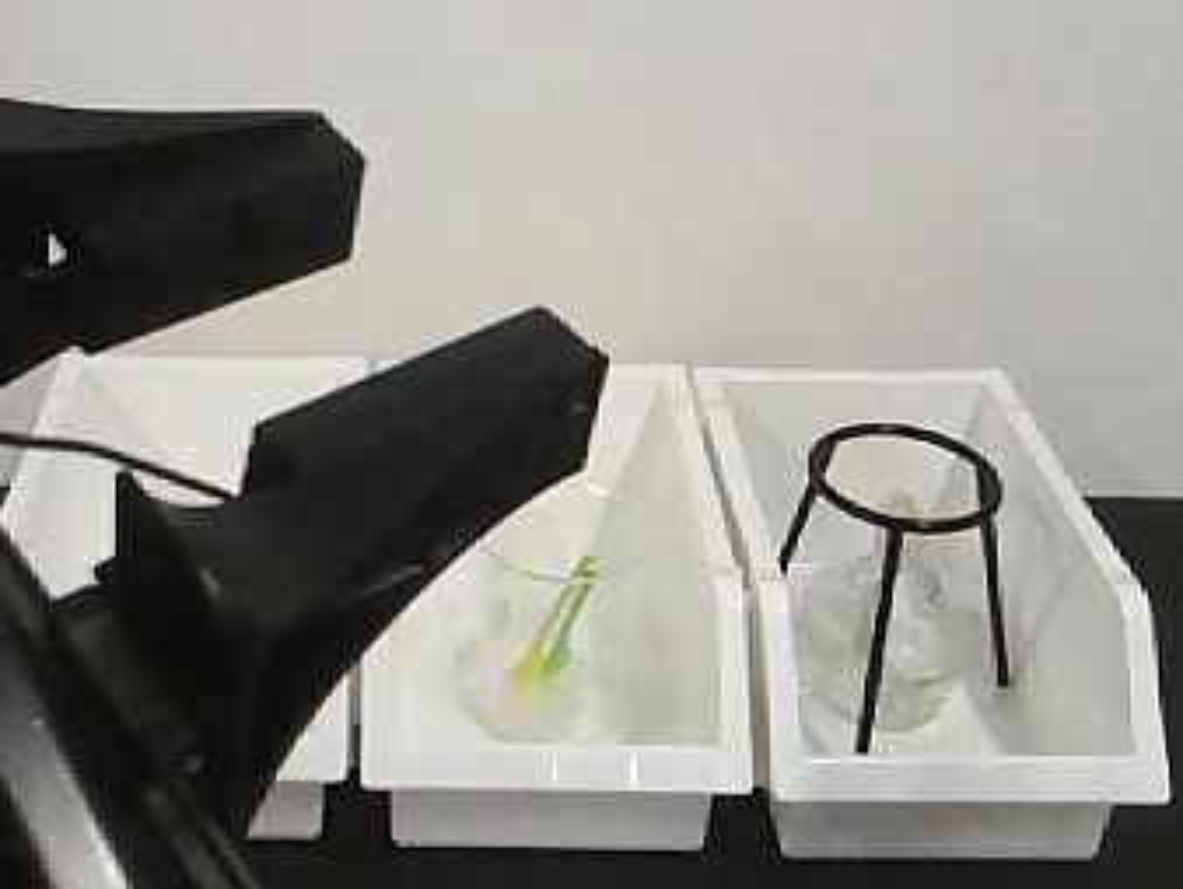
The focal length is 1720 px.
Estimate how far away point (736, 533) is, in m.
0.736
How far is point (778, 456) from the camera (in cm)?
85.9
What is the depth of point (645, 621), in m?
0.834
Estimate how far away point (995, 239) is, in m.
0.896
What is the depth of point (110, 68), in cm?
86.1
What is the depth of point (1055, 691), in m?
0.755
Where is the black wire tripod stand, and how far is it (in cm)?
(817, 488), 86.2 cm
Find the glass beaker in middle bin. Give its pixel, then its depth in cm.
(561, 687), 80.5 cm
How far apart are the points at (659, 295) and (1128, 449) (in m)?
0.280
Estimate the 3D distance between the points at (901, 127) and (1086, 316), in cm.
15.8
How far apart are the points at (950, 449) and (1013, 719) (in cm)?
13.6
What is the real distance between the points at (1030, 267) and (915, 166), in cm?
9.0
